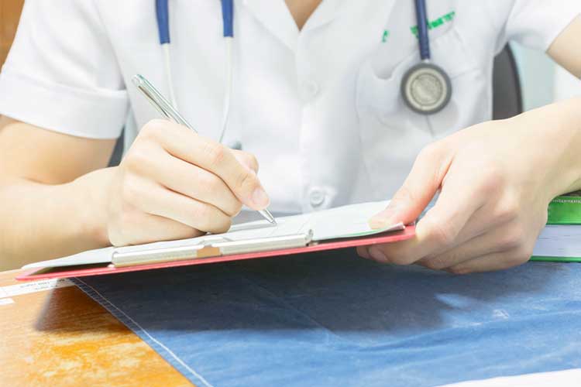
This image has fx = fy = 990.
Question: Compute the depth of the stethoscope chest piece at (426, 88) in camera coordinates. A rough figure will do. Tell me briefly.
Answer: 37 inches, roughly.

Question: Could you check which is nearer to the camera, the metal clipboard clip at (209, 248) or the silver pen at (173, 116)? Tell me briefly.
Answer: I'd say the metal clipboard clip.

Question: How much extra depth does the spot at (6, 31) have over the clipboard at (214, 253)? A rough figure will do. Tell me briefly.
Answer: It's 28 inches deeper.

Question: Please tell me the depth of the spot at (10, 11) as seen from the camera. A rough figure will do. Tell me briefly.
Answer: 49 inches.

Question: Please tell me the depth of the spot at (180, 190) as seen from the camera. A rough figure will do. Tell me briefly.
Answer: Estimated at 24 inches.

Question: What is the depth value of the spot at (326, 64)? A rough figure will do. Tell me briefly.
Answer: 35 inches from the camera.

